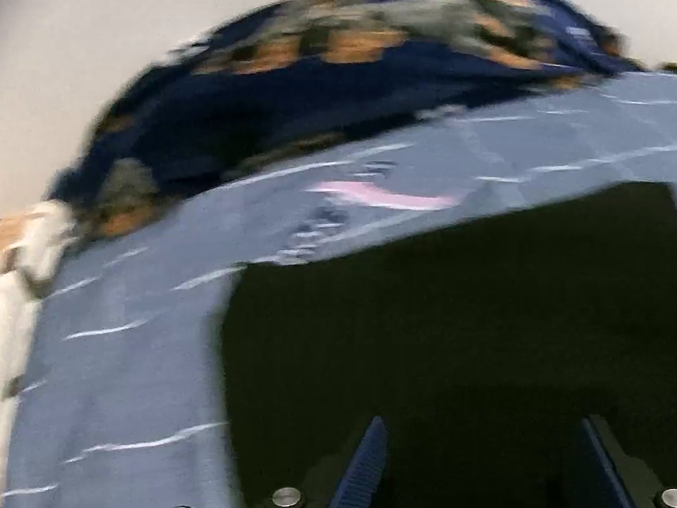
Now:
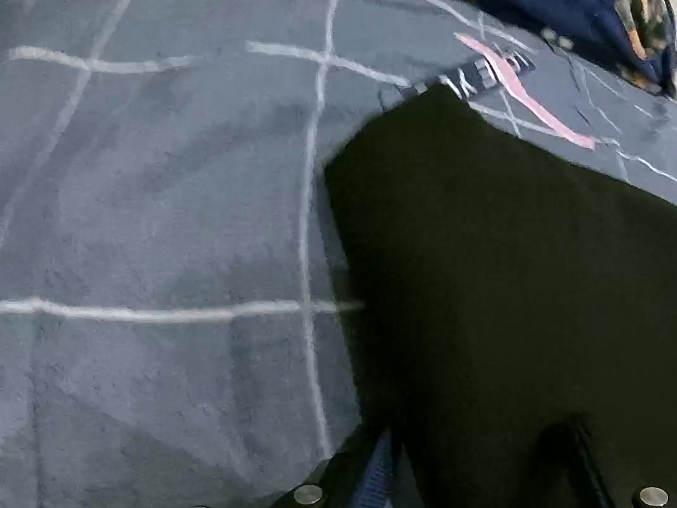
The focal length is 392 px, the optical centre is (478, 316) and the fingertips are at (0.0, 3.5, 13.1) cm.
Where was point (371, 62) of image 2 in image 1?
[232, 261]
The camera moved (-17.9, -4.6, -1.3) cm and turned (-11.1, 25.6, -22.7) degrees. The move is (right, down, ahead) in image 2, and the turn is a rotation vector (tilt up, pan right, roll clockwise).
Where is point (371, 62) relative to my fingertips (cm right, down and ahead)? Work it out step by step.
Match in image 1: (232, 261)
Lens distortion: too large to triangulate
Depth ~ 17.0 cm
Right of the camera ~ -5.7 cm
Down from the camera ~ -13.5 cm
From the fingertips = (right, down, depth) - fingertips = (-5.7, -13.5, 17.0) - (0.0, 3.5, 13.1) = (-5.7, -17.0, 3.9) cm
Between the fingers? no
